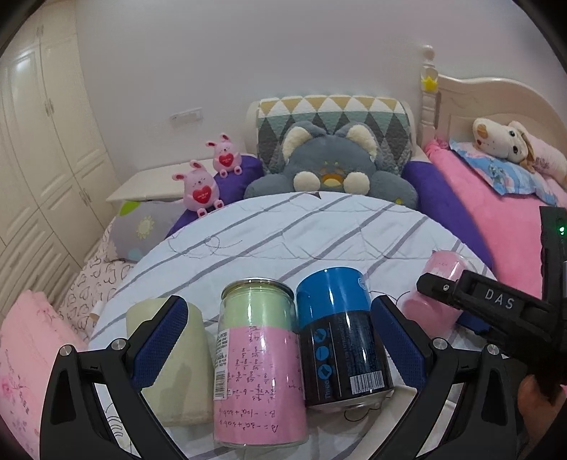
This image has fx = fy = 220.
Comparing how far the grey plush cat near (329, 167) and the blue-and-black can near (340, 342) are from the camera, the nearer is the blue-and-black can.
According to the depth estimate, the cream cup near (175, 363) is 126 millimeters from the camera.
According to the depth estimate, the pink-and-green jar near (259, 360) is 124 millimeters from the camera.
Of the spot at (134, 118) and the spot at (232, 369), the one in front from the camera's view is the spot at (232, 369).
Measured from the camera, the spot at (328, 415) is 131 millimeters away.
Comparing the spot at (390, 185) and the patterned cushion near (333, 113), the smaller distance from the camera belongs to the spot at (390, 185).
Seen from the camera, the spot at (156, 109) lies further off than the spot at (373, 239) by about 783 millimeters.
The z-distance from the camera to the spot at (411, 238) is 265 millimeters.
